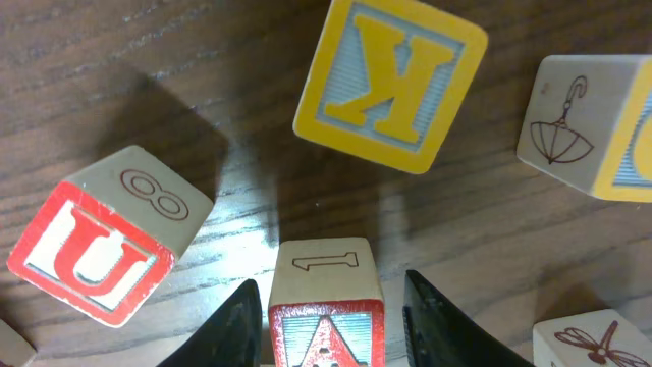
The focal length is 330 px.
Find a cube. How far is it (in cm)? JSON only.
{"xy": [585, 142], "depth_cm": 7.4}
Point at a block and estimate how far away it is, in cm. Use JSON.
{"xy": [112, 229], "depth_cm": 7.3}
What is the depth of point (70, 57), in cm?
8.8
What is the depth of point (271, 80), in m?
0.092
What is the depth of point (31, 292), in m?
0.114
